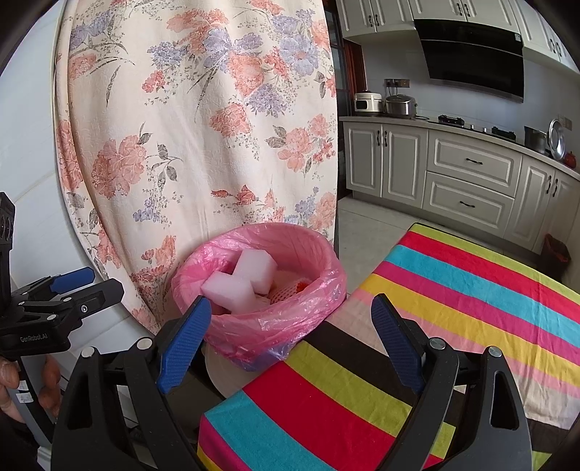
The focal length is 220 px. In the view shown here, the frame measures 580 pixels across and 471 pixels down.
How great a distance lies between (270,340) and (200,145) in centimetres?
35.3

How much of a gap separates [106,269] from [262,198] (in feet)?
1.12

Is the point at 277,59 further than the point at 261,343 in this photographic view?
Yes

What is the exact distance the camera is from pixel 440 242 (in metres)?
0.41

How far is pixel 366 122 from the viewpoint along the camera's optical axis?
157.6 cm

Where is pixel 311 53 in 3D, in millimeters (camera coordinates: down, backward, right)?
(-479, -425, 52)

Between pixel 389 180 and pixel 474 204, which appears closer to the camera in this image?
pixel 474 204

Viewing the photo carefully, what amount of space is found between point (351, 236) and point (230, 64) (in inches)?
55.76

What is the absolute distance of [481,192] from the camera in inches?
44.01

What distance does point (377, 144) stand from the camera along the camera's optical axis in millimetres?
1601

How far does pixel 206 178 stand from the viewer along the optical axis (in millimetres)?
405

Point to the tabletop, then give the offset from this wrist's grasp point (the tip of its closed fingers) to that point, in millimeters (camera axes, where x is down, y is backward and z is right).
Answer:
(452, 311), offset (77, -141, 253)

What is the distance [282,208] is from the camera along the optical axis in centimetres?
56.4

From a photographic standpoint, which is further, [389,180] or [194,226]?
[389,180]

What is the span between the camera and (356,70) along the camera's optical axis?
5.788 feet

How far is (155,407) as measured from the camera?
0.133ft

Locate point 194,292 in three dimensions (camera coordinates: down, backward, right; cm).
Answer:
(8.5, -32.9, -15.5)

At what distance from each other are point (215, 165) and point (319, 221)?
36.3cm
